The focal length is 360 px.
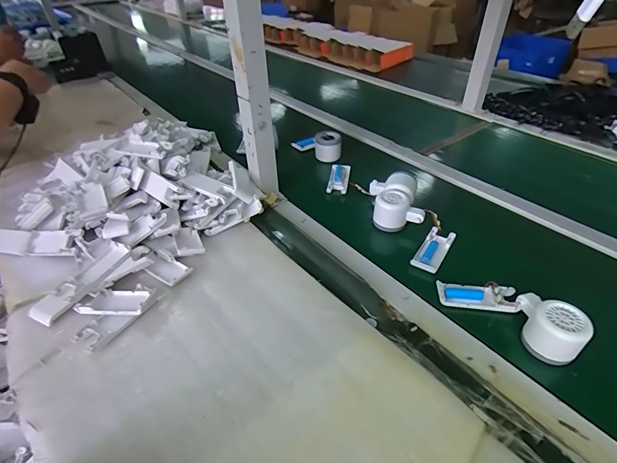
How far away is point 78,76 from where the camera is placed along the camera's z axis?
4.204 ft

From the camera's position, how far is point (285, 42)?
172.4 cm

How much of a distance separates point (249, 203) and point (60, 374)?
1.151 feet

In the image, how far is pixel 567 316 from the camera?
409mm

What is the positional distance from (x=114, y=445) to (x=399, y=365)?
0.307m

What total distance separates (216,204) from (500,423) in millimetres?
482

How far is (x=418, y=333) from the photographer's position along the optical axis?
45.1cm

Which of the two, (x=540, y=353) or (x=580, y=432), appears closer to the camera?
(x=580, y=432)

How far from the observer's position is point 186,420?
357 millimetres

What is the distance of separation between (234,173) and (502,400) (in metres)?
0.517

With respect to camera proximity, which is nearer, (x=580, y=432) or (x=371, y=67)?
(x=580, y=432)

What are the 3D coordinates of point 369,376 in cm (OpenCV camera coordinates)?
(6.8, 16.4, 40.3)

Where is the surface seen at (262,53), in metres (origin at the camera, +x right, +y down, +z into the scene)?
(-0.071, -0.273, 0.548)

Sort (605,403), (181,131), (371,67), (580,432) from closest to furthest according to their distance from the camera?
1. (580,432)
2. (605,403)
3. (181,131)
4. (371,67)

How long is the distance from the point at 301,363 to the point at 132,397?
186 millimetres

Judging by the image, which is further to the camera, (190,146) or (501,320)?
(190,146)

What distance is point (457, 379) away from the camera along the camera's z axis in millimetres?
404

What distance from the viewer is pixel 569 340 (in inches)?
15.68

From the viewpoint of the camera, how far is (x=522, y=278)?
0.536 metres

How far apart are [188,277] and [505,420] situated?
0.427 m

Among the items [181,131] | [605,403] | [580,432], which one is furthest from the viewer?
[181,131]

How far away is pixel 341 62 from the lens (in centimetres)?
141.7

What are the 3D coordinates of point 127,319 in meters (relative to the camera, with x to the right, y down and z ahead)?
(-0.234, 0.114, 0.460)
